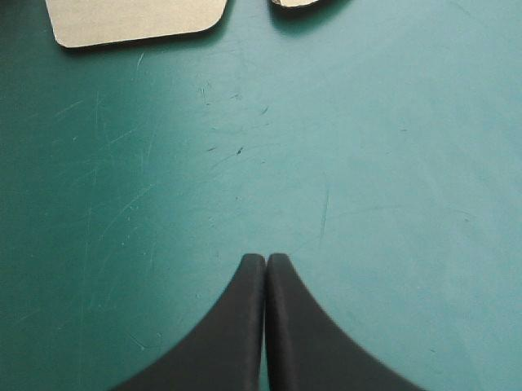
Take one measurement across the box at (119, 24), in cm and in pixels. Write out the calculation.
Physical span ≈ 12.1 cm
Edge pixels: (51, 24), (214, 24)
Span in the image = 214 − 51 = 163 px
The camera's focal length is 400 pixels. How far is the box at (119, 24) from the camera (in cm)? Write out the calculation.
Depth = focal length × physical span ÷ span in the image = 400 × 12.1 ÷ 163 = 29.7 cm
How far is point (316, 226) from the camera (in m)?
0.229
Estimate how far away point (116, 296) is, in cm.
22.2
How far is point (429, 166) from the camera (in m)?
0.237
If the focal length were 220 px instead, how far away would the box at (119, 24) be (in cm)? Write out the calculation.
Depth = focal length × physical span ÷ span in the image = 220 × 12.1 ÷ 163 = 16.3 cm
